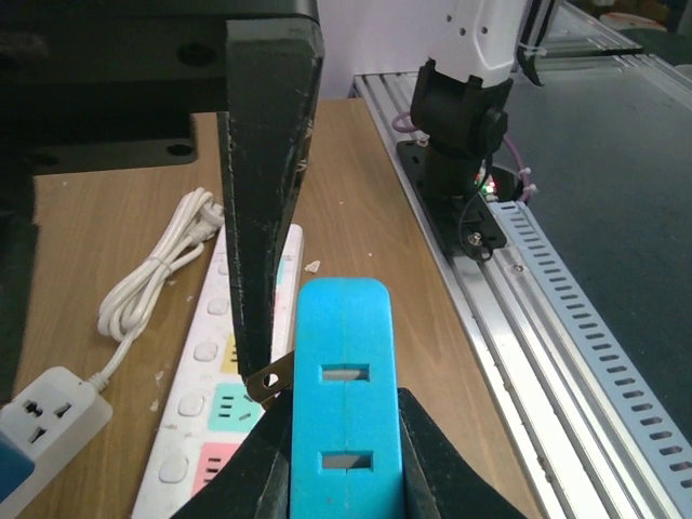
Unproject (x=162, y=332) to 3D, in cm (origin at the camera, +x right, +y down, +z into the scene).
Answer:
(-15.6, 5.9, 36.4)

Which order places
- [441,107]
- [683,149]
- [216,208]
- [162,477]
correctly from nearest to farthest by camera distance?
[162,477] → [441,107] → [216,208] → [683,149]

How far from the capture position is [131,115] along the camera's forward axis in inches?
4.38

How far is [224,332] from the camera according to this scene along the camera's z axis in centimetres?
33.1

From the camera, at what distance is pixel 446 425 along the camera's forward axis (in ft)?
1.046

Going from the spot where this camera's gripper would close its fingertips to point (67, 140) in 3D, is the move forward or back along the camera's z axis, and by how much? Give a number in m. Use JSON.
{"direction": "forward", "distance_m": 0.018}

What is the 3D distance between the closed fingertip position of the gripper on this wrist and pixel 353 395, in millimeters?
34

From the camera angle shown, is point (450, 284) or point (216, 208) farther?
point (216, 208)

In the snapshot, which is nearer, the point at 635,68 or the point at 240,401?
the point at 240,401

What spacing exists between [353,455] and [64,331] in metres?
0.386

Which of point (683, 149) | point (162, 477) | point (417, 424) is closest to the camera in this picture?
point (417, 424)

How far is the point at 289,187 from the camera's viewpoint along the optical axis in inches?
3.62

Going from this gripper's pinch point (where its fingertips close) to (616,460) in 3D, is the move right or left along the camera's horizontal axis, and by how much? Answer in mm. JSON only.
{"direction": "right", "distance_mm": 198}

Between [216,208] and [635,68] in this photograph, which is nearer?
[216,208]

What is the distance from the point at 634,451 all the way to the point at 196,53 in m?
0.377

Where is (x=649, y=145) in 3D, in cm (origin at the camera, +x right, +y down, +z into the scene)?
(43.1, -16.8, 59.3)

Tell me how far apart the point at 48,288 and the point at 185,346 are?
174 millimetres

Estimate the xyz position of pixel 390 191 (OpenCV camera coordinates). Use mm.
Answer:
(55, -85, 503)

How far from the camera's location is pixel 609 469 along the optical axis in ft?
0.991

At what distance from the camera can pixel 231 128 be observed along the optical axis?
0.284 feet

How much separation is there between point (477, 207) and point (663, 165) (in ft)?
0.984

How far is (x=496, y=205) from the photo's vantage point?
19.26 inches

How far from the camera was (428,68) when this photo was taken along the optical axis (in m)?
0.390

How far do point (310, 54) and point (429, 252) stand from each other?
0.371 meters

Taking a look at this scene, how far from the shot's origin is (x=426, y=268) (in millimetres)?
424

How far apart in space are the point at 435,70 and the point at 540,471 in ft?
1.122

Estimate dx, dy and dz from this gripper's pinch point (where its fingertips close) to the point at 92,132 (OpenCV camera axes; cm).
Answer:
(-6.9, -7.0, 1.8)
